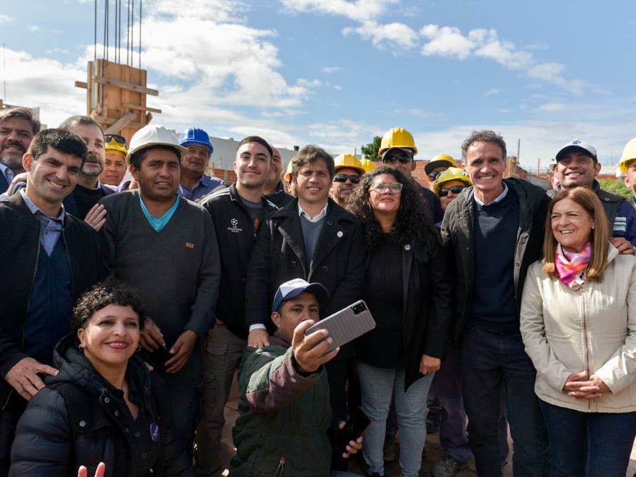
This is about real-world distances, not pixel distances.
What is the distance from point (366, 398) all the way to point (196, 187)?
271cm

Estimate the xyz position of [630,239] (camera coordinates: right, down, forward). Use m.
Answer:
(2.15, 0.01, 3.09)

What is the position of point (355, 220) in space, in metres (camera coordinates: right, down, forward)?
(0.26, -0.13, 3.24)

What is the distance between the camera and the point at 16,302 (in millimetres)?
2403

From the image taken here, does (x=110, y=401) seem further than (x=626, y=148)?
No

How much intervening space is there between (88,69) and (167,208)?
681 centimetres

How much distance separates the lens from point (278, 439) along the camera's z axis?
7.68ft

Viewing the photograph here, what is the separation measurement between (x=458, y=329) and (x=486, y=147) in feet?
4.18

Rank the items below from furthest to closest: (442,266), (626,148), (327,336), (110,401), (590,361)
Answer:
(626,148)
(442,266)
(590,361)
(110,401)
(327,336)

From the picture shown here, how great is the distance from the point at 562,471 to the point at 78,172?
336 centimetres

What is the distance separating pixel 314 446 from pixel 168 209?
180 cm

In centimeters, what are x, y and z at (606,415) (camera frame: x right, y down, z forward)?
(166, 102, 259)

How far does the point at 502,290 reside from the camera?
3028 mm

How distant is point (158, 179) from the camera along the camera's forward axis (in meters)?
3.11

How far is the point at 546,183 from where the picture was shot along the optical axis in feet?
79.6

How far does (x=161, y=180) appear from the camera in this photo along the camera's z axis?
3.11 meters

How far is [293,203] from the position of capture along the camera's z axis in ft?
10.8

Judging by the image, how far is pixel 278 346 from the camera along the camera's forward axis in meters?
2.44

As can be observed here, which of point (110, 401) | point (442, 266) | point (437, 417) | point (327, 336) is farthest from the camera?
point (437, 417)

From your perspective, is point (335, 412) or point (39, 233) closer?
point (39, 233)

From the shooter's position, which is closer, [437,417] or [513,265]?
[513,265]

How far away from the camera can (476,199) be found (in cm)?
322

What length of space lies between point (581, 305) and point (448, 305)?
828mm
